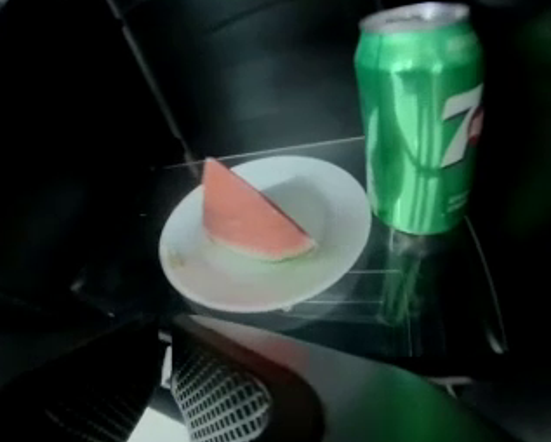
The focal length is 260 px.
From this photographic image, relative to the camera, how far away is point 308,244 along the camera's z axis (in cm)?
15.8

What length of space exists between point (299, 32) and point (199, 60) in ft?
0.403

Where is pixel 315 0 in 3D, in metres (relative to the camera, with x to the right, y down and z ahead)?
(0.058, -0.212, 0.224)

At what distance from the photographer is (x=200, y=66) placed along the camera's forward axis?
282 millimetres

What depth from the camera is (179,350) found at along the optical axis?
96 mm

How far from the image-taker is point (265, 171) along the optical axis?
254 millimetres

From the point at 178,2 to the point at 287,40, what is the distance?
0.133 meters

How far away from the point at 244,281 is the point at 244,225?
3.6 cm

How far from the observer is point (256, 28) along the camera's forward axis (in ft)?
0.811

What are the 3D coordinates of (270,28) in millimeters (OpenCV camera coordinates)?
(9, -202, 247)

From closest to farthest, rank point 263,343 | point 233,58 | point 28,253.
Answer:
point 263,343 → point 28,253 → point 233,58

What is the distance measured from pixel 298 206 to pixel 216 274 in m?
0.085

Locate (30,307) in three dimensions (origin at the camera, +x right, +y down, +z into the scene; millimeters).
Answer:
(-104, 45, 83)

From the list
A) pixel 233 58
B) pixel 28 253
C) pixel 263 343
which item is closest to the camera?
pixel 263 343

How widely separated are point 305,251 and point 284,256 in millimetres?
14

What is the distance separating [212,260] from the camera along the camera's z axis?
0.188m

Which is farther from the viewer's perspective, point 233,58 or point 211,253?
point 233,58

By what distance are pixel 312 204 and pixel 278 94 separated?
0.527 ft

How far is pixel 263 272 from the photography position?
0.176 meters

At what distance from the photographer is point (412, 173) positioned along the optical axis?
0.147 meters

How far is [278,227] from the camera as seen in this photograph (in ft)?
0.513

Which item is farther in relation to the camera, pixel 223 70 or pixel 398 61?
pixel 223 70
